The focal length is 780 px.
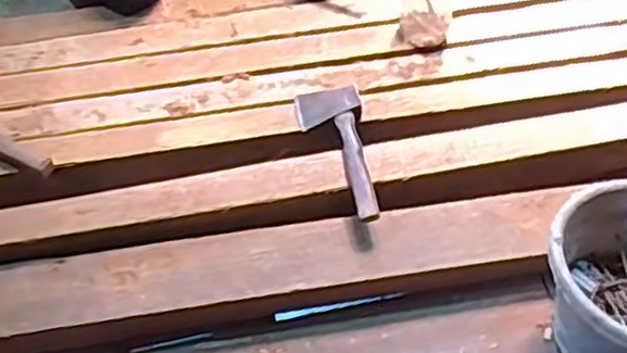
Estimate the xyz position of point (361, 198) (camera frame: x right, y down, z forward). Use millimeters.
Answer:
(73, 33, 1185)

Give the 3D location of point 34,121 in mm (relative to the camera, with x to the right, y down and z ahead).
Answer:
(-440, -88, 1239)

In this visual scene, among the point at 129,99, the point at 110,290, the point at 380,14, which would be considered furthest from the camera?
the point at 380,14

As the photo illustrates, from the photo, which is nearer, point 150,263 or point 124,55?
point 150,263

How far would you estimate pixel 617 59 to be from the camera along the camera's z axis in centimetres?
144.4

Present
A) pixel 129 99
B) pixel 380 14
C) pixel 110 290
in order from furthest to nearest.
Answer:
pixel 380 14 → pixel 129 99 → pixel 110 290

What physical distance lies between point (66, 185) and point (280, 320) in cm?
39.0

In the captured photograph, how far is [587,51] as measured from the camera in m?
1.454

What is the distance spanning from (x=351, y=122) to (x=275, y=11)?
301 mm

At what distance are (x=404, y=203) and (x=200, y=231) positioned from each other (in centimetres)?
34.1

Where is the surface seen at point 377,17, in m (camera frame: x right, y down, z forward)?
(0.121, -0.300, 1.452)

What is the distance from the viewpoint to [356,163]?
1229 millimetres

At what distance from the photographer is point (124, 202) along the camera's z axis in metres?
1.184

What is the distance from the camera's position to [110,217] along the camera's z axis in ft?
3.848

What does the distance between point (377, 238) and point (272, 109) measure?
0.293 meters

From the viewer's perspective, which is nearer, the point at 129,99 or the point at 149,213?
the point at 149,213

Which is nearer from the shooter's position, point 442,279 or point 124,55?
point 442,279

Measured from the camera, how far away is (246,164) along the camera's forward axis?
4.089 feet

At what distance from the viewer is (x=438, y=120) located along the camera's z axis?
1.318 meters

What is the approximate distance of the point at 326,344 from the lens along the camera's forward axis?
1178mm

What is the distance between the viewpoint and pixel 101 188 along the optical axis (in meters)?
1.227

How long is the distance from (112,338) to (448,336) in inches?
19.49

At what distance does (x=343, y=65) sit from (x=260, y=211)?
0.321 m
